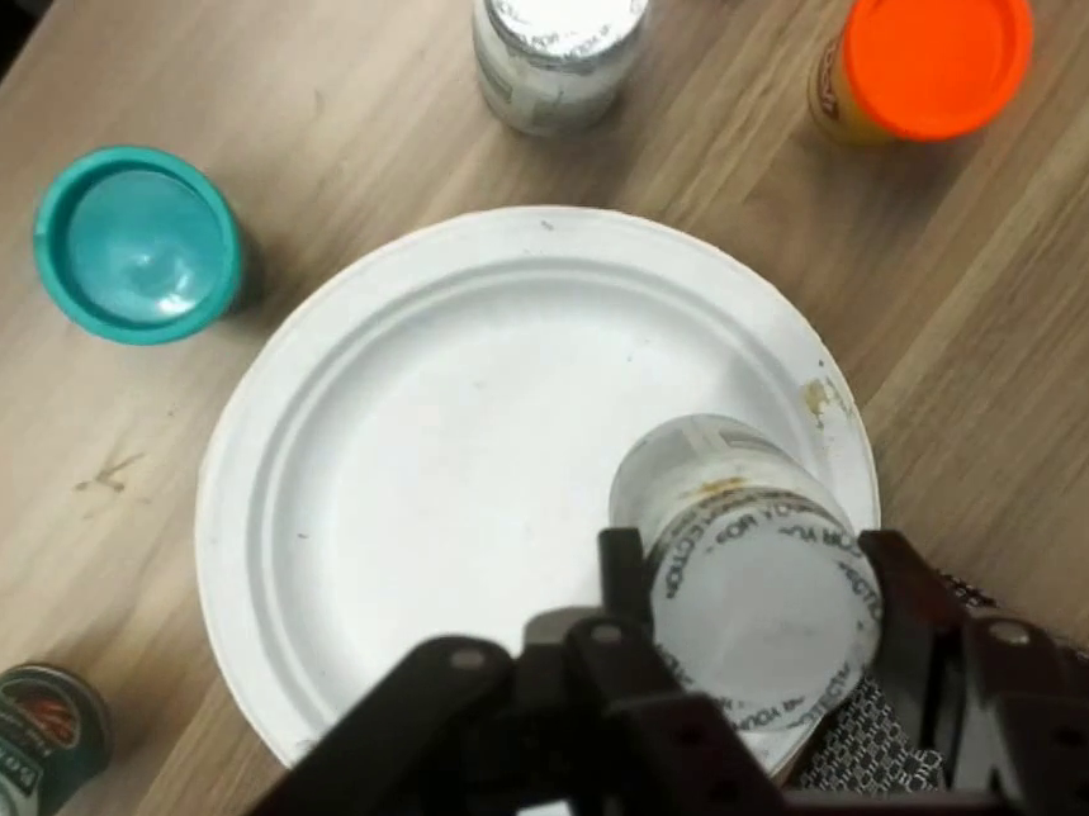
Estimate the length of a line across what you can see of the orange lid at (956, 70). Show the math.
Real span ≈ 4.9 cm
Edge pixels: (846, 70), (1024, 70)
Apparent span = 1024 - 846 = 178 px
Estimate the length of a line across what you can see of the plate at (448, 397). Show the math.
Real span ≈ 20.3 cm
Edge pixels: (196, 562), (801, 316)
Apparent span = √((801 - 196)² + (562 - 316)²) = 653 px
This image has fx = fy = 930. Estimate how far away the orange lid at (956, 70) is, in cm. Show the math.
Depth = focal length · real span / apparent span = 930 · 4.9 / 178 = 25.6 cm
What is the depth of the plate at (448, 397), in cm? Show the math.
Depth = focal length · real span / apparent span = 930 · 20.3 / 653 = 28.9 cm
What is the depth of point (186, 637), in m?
0.310
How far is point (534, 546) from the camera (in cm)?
31.5
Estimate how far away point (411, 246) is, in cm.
27.6
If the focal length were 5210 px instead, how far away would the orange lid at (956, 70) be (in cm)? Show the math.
Depth = focal length · real span / apparent span = 5210 · 4.9 / 178 = 143.4 cm
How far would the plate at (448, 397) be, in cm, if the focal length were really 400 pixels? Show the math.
Depth = focal length · real span / apparent span = 400 · 20.3 / 653 = 12.4 cm
